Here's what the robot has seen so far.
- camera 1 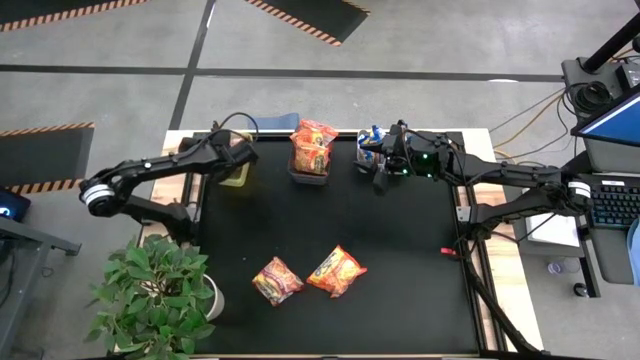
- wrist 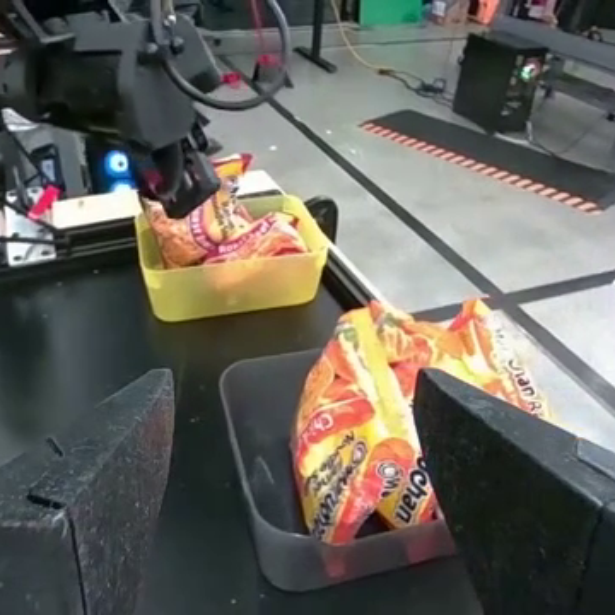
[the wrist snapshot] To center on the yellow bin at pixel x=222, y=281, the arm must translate left.
